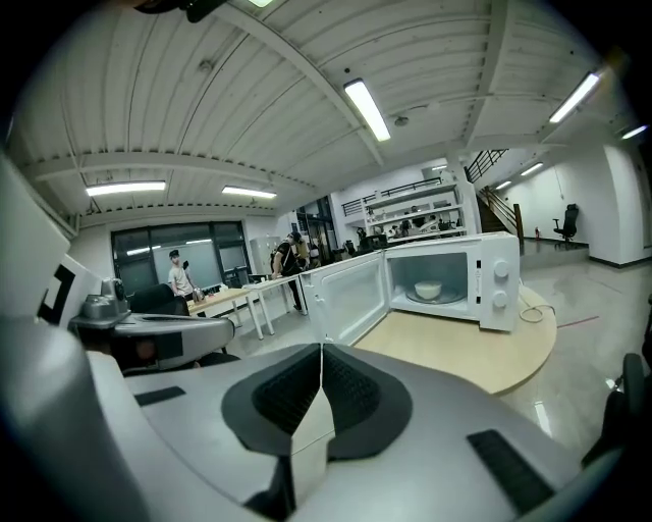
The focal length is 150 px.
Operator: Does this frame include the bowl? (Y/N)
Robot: Y
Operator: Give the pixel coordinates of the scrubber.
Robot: not in view
